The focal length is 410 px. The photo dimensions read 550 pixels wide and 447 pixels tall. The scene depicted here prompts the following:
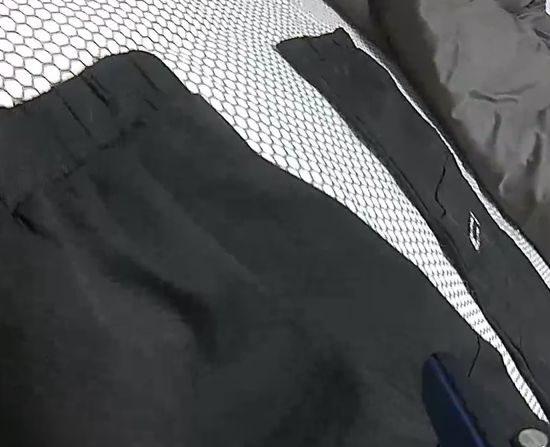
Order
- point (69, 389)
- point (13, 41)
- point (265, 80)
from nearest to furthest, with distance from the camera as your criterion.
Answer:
1. point (69, 389)
2. point (13, 41)
3. point (265, 80)

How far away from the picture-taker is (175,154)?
174mm

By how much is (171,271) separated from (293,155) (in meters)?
0.153

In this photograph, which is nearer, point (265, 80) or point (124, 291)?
point (124, 291)

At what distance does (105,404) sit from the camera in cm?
10.4

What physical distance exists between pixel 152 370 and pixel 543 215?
0.657 m

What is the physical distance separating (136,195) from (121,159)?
0.019 m

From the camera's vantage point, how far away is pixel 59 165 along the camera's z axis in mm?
137

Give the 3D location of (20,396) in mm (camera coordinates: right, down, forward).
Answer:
(-72, 46, 91)

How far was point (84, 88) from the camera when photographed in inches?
6.35

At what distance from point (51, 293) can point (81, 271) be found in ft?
0.044

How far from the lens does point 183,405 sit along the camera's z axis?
11.8 cm

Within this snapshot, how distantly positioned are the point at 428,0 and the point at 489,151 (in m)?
0.257

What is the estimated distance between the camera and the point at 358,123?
38.1 centimetres

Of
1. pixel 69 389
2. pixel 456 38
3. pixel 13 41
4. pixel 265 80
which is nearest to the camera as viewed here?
pixel 69 389

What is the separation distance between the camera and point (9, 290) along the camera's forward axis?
104 mm

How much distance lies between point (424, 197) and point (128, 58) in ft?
0.973

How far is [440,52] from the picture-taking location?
547 mm

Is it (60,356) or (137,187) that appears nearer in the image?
(60,356)

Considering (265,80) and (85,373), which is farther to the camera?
(265,80)

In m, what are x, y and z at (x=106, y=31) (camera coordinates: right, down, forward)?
(-0.099, -0.112, 0.207)

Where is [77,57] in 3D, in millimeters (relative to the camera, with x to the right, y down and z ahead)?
(-100, -85, 178)

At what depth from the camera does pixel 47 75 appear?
15.7cm
